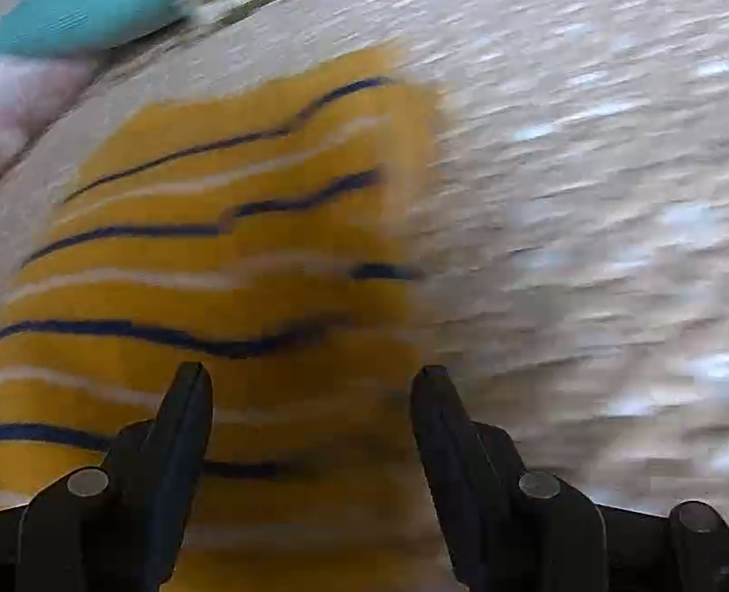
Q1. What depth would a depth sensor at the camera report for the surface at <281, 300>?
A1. 0.16 m

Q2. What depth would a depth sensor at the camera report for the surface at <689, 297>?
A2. 0.15 m

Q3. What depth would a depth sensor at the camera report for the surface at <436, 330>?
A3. 0.19 m

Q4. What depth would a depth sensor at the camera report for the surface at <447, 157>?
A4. 0.26 m

